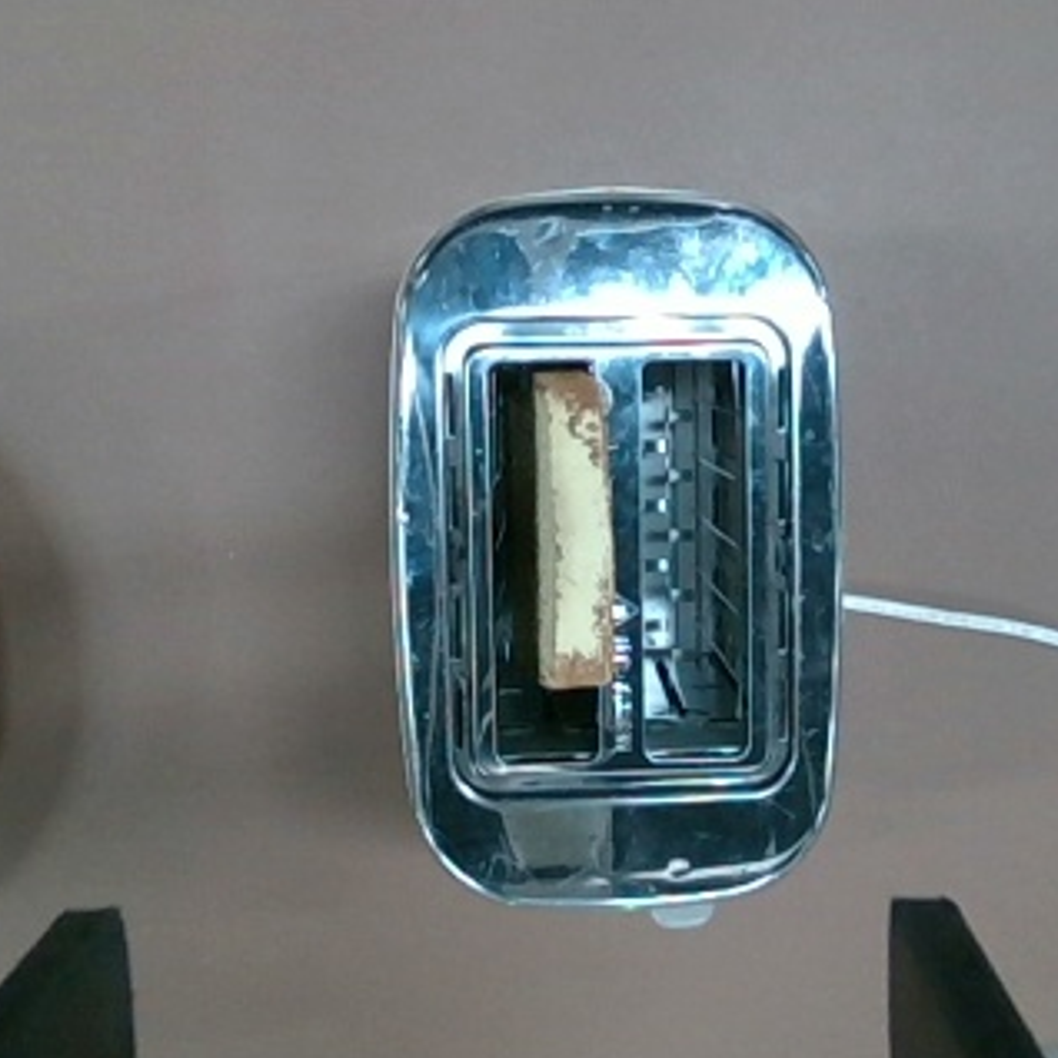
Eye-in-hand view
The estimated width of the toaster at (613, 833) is 15.9 cm.
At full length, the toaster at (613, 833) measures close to 25.1 cm.
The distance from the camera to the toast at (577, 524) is 45.3 cm.
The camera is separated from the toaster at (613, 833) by 45.3 cm.
